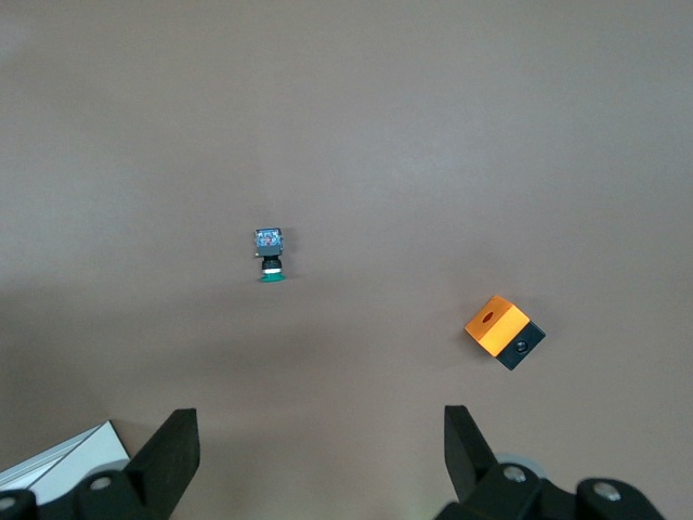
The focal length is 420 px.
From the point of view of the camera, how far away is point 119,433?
0.676 m

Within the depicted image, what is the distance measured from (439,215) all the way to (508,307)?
16.6 cm

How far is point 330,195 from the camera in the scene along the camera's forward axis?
62.8 centimetres

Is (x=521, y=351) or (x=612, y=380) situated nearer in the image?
(x=521, y=351)

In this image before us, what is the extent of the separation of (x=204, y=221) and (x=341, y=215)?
209 mm

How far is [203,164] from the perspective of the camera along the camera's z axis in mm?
624

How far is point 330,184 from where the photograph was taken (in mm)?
625

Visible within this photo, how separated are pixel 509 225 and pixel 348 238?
24.4 cm

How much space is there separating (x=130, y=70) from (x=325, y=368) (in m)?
0.532

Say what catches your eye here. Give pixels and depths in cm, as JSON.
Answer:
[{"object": "orange block", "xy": [504, 330], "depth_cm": 57.3}]

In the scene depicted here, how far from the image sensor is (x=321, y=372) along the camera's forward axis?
0.661 metres

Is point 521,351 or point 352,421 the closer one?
point 521,351

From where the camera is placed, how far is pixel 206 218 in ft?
2.078

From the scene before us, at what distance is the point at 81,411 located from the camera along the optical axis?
672 millimetres

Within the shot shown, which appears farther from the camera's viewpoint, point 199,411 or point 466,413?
point 199,411

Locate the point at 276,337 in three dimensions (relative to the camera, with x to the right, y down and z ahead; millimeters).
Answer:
(-113, 118, 654)

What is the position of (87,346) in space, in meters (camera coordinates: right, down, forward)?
(-0.415, 0.134, 0.659)

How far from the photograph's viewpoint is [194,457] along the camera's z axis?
5.96 inches
